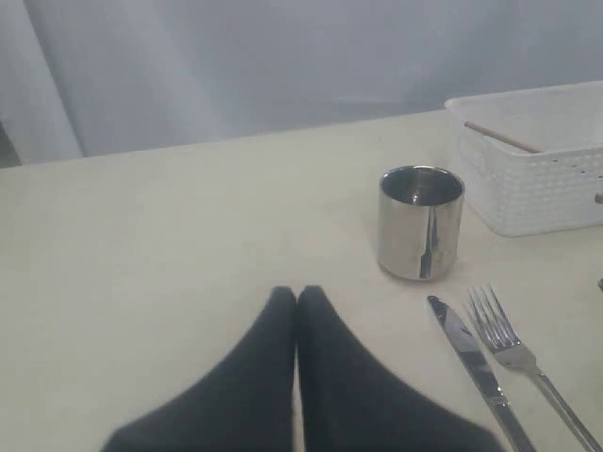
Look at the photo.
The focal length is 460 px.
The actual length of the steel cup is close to 0.102 meters.
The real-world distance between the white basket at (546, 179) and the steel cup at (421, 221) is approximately 0.125 meters.
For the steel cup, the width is 0.064 meters.
